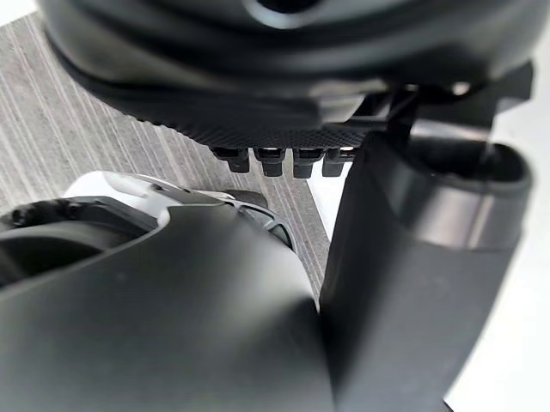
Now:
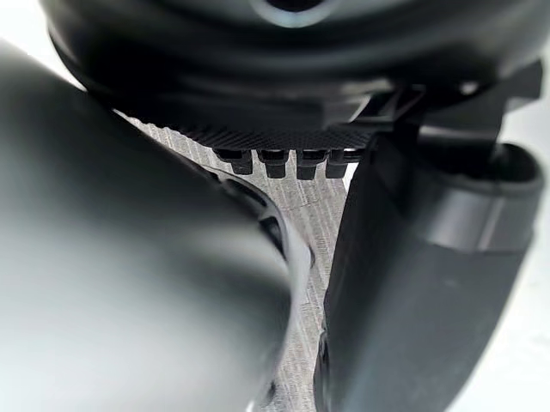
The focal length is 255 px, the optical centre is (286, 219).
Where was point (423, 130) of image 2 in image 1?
moved
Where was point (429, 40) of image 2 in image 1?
on the gripper
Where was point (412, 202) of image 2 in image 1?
on the gripper
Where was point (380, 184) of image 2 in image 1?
on the gripper
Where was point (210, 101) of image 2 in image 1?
on the gripper
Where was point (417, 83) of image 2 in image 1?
on the gripper
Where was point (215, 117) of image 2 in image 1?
on the gripper
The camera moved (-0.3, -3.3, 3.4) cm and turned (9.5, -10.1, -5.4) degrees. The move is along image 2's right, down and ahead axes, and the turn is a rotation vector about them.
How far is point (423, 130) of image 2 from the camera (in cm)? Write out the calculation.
Match in image 1: it moved, so can't triangulate
Depth by eye ~ 4.4 cm
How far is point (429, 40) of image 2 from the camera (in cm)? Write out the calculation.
Match in image 1: it moves with the camera, so can't triangulate
Depth by eye ~ 3.9 cm
